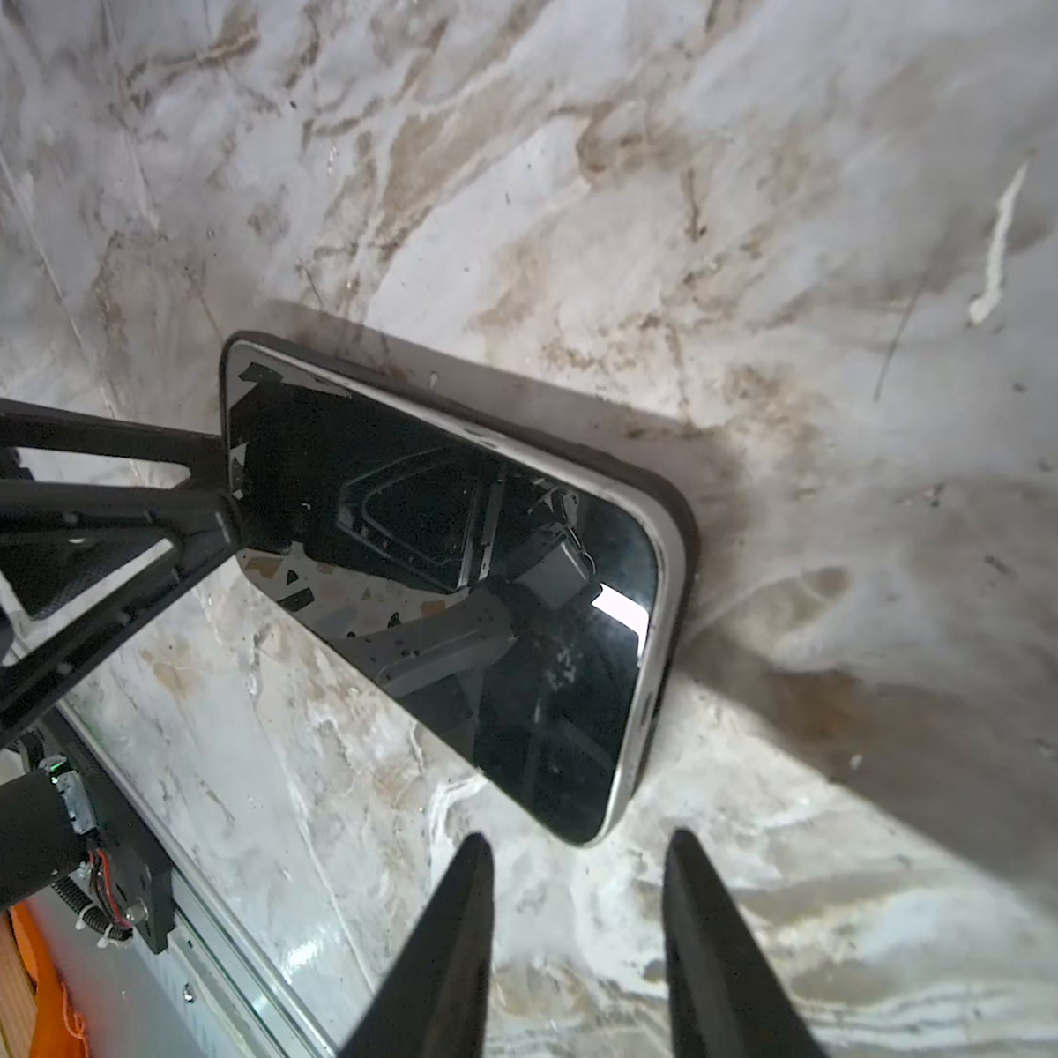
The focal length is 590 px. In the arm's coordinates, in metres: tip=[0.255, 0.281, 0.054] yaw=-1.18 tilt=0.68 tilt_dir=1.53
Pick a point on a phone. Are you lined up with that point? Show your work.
Phone: pixel (488, 560)
Going straight down, the gripper lands at: (652, 780)
Gap right in the image ≈ -0.035 m
Gap up in the image ≈ 0.037 m
Image right, in the arm's axes = (cos(yaw), sin(yaw)) = (cos(-1.18), sin(-1.18)) = (0.381, -0.925)
Image up, in the arm's axes = (-sin(yaw), cos(yaw)) = (0.925, 0.381)
Move = gap right × image right + gap up × image up = -0.035 × (0.381, -0.925) + 0.037 × (0.925, 0.381) = (0.021, 0.046) m
New position = tip + move = (0.255, 0.281) + (0.021, 0.046) = (0.276, 0.327) m
Distance to move = √(0.021² + 0.046²) = 0.051 m
Lined up (within 0.02 m)? 0.051 ≥ 0.02, so no
